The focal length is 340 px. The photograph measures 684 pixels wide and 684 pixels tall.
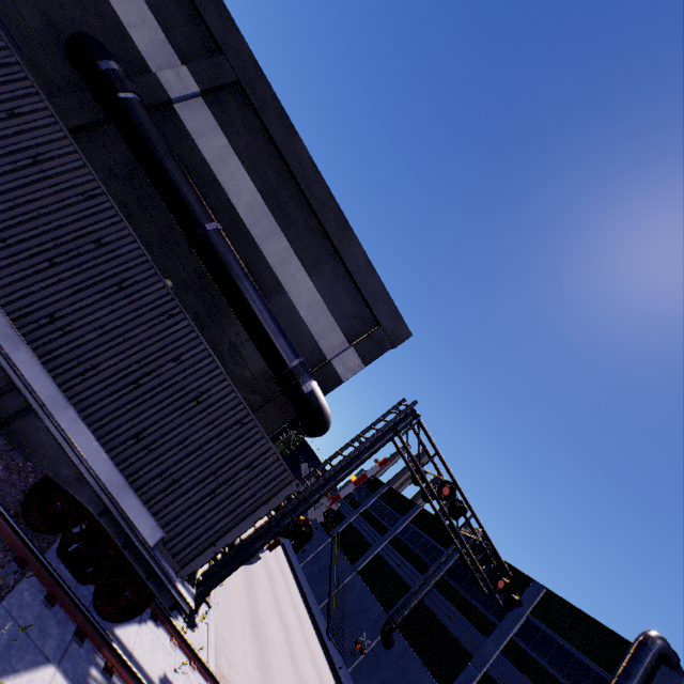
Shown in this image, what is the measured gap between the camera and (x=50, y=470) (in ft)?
18.5

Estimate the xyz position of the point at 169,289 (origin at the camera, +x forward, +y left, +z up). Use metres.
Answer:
(6.54, 3.30, 1.01)

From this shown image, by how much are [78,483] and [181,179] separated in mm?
8210

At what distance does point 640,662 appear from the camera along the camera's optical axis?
59.9 feet

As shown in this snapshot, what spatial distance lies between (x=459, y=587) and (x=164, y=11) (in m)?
39.8

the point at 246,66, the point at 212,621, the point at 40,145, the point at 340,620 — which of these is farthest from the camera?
the point at 340,620

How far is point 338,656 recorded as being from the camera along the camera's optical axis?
2739 centimetres

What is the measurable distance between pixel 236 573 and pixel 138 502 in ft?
45.2

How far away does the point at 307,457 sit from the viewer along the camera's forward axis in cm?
7144

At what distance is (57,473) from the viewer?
223 inches

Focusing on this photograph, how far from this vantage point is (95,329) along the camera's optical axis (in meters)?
6.08

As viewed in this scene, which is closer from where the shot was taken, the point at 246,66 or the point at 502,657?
the point at 246,66

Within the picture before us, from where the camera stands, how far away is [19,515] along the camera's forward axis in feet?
19.6

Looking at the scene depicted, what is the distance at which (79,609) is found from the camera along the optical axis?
5.67 meters

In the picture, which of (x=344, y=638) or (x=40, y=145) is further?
(x=344, y=638)

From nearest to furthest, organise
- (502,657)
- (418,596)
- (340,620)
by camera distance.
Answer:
(502,657) < (418,596) < (340,620)

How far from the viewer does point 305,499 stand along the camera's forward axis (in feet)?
34.8

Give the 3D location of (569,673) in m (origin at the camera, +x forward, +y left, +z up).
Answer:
(20.58, -13.67, -19.97)

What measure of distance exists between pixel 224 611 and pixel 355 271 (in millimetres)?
13401

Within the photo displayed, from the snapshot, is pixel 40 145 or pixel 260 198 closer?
pixel 40 145

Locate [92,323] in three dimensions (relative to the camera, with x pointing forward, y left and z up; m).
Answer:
(6.09, 4.44, 0.33)

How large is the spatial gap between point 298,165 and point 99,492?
453 inches

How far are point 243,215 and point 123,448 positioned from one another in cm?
857
